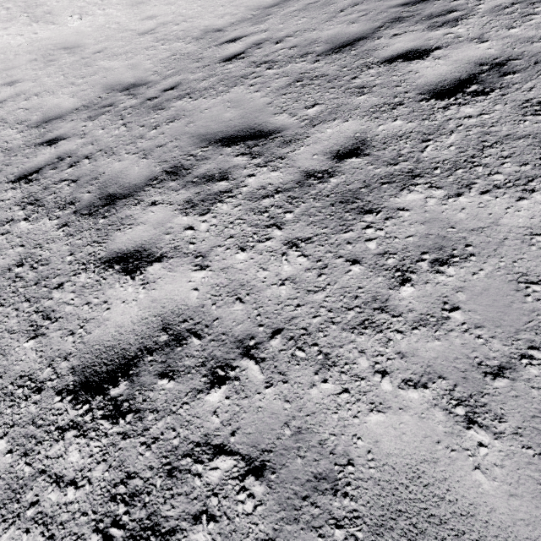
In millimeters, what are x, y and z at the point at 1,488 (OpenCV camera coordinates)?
(-1620, 1310, 1628)

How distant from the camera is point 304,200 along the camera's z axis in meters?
2.40

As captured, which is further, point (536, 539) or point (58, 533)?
point (58, 533)

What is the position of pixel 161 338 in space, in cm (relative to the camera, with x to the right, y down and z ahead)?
(-79, 49, 195)

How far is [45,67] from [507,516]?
436 inches

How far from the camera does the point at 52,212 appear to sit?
3.34m

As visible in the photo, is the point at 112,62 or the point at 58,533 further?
the point at 112,62

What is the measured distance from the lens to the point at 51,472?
5.27 feet

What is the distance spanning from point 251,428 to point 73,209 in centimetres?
332

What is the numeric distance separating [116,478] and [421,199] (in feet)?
8.79

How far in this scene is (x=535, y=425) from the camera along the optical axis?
3.81ft

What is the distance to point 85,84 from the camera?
609cm

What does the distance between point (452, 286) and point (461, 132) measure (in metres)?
1.65

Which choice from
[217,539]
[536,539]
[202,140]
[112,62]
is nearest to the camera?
[536,539]

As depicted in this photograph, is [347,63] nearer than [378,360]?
No

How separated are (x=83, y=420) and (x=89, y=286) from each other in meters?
1.15

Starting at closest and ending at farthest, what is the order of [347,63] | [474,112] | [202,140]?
[474,112] < [202,140] < [347,63]

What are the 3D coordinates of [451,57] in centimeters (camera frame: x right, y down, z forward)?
(211, -249, 315)

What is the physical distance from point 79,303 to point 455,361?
278 cm

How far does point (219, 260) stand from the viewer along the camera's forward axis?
224 cm

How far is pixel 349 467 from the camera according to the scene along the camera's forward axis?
1.25 meters

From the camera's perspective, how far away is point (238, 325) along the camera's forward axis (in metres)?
1.85

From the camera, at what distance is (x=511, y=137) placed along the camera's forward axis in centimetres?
219
